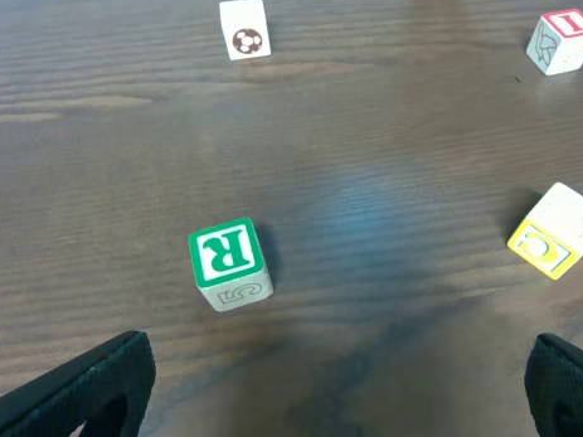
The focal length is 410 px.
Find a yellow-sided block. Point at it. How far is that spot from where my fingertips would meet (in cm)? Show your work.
Where the fingertips would meet: pixel (332, 355), depth ≈ 9.5 cm
Yellow-sided block: pixel (539, 247), depth ≈ 20.0 cm
Forward = object depth - fingertip depth = 20.0 - 9.5 = 10.5 cm
Right of the fingertips ≈ 10.0 cm
Down from the fingertips ≈ -1.6 cm
Total distance = √(forward² + right² + down²) = √(10.5² + 10.0² + (-1.6)²) = 14.6 cm
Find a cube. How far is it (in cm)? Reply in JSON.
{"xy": [567, 33], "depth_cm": 27.0}
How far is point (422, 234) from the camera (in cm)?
22.3
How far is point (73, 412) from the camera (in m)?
0.07
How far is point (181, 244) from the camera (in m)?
0.22
